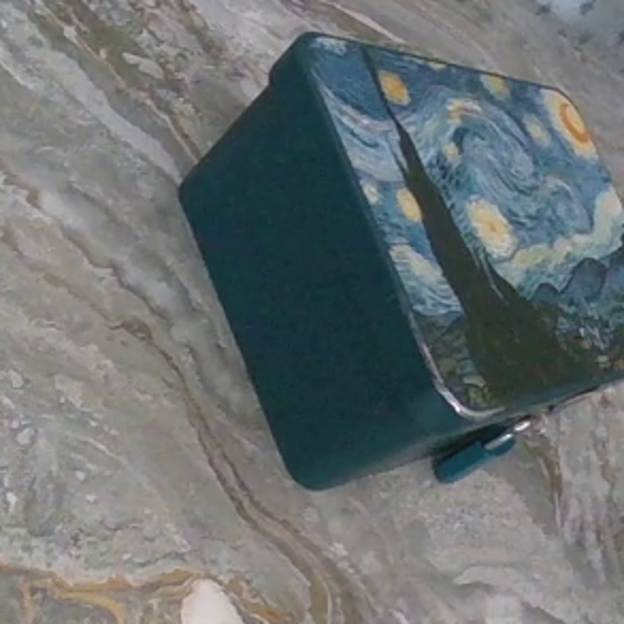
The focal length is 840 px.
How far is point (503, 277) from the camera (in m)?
0.272
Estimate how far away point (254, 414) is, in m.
0.283
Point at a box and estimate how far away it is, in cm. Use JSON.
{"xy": [350, 333], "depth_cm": 24.9}
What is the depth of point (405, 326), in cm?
23.3
